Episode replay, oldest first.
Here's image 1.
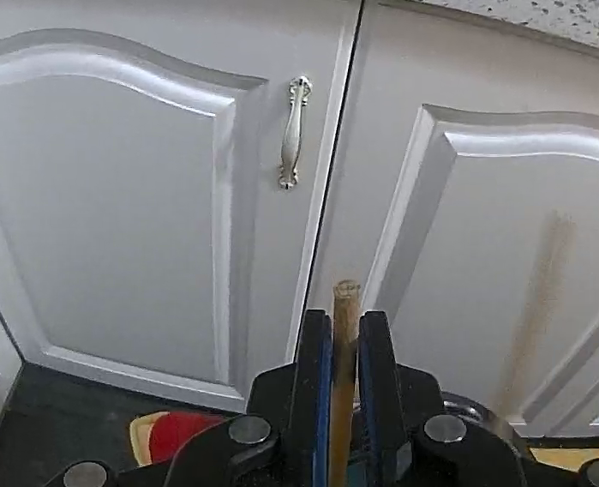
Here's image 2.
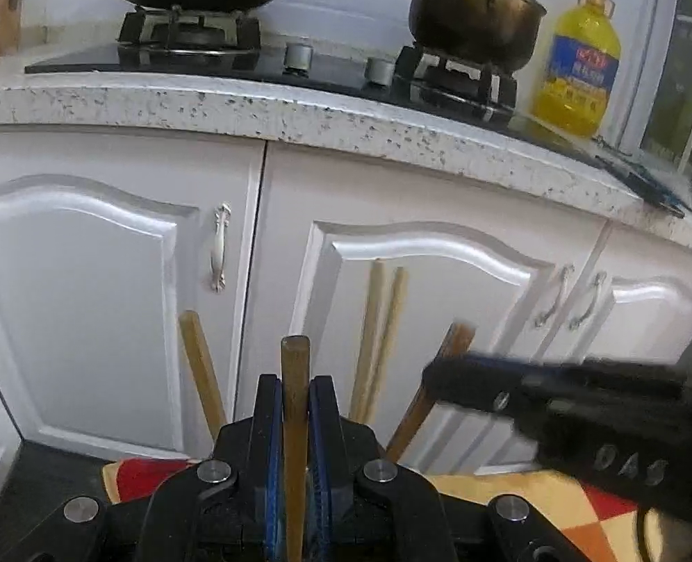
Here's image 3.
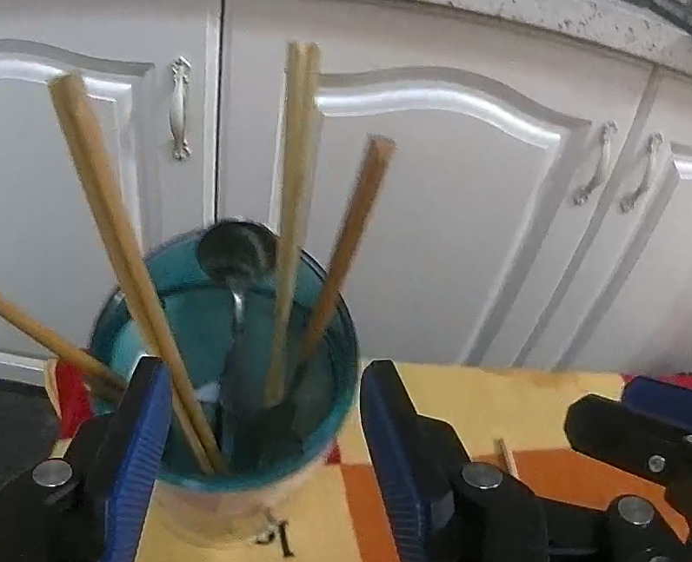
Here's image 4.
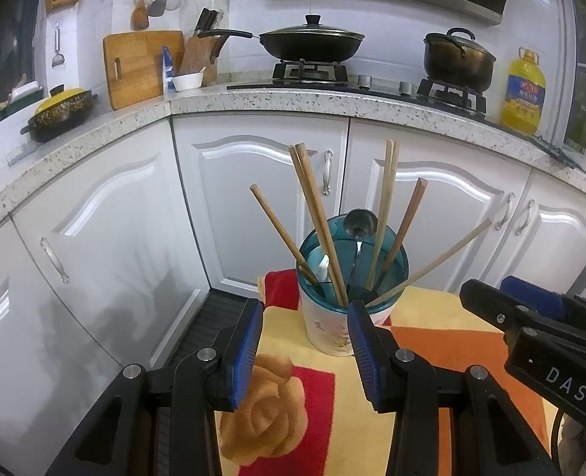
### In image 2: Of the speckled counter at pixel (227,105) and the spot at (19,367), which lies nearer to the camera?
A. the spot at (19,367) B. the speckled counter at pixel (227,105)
B

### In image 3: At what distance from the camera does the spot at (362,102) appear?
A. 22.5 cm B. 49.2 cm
B

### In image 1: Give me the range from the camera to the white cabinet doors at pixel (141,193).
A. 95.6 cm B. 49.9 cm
B

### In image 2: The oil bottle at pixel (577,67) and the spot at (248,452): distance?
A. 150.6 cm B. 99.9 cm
B

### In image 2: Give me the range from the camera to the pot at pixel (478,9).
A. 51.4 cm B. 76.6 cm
A

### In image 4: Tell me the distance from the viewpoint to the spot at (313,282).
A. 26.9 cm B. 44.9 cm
A

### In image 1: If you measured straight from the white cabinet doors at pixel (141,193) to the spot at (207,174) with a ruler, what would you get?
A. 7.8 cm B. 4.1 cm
A

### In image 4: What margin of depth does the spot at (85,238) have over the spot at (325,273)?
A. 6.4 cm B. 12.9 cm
B

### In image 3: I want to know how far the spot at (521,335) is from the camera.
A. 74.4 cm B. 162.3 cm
A

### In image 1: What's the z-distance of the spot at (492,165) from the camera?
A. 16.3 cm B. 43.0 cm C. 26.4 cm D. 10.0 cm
B

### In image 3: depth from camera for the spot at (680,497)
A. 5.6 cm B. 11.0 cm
B

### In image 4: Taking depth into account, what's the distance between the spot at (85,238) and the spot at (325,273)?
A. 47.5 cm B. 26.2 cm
A

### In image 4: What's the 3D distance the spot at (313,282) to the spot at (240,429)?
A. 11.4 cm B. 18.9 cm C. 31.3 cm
B

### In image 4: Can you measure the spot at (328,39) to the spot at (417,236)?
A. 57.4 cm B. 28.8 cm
A

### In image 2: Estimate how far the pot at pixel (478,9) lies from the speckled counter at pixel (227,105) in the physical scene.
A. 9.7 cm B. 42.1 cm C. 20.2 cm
B

